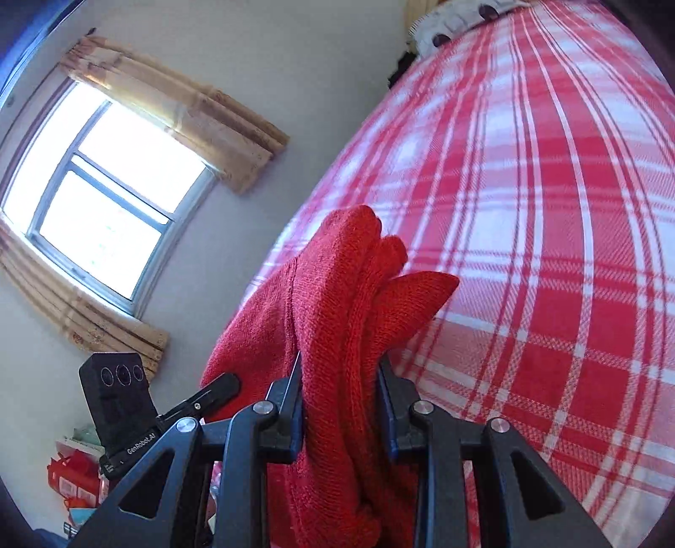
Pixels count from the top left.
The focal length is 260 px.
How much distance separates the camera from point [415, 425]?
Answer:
~7.2 centimeters
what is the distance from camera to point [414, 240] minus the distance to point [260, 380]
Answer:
~8.6 centimeters
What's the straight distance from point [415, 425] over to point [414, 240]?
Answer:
~20.7 centimeters
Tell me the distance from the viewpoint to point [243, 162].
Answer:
~112.1 centimeters
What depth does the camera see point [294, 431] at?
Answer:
~7.3 centimeters
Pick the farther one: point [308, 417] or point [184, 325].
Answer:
point [184, 325]
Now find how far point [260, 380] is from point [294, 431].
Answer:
~10.1 centimeters
